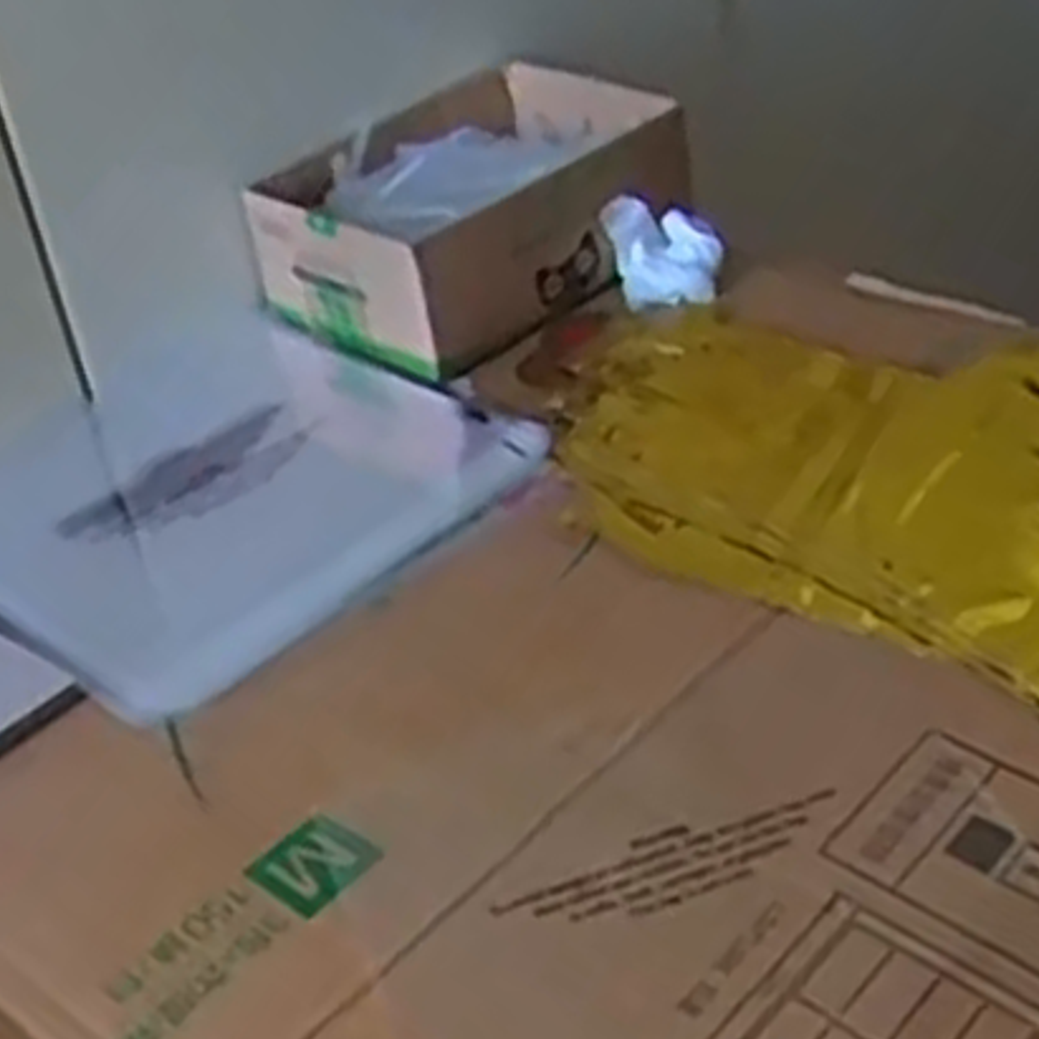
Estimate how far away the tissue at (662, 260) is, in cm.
81.5
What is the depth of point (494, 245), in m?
0.809
